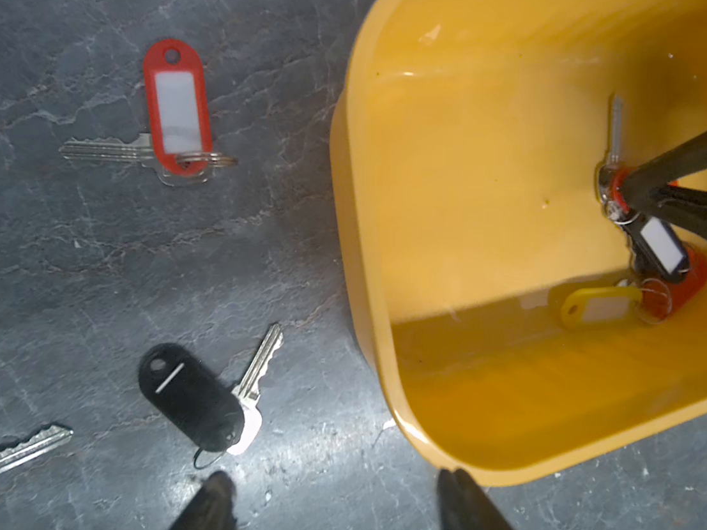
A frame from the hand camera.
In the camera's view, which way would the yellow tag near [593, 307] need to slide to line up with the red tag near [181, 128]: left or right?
left
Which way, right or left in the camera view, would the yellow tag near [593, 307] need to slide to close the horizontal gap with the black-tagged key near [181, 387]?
left
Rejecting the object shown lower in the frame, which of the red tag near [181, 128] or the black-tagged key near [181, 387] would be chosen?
the red tag
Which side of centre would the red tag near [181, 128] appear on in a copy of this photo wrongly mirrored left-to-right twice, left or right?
left
